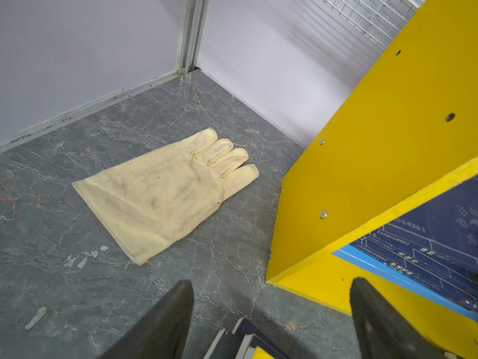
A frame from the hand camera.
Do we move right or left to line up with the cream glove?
left
